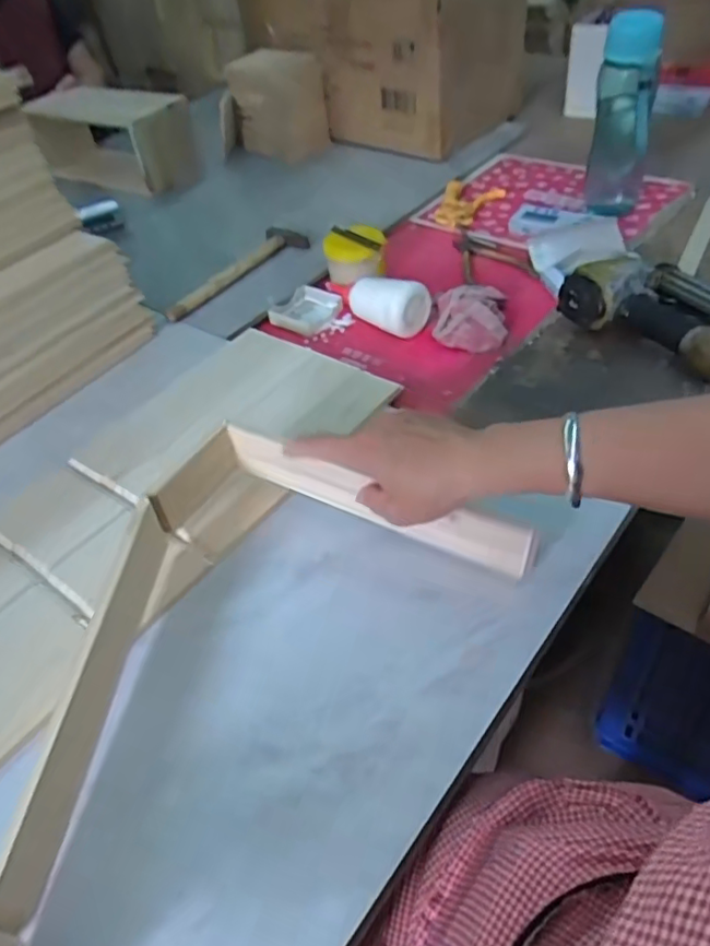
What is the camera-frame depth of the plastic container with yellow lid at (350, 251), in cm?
89.0
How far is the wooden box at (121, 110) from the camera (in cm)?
119.0
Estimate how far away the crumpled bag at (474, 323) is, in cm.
77.9
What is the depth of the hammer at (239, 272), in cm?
91.5
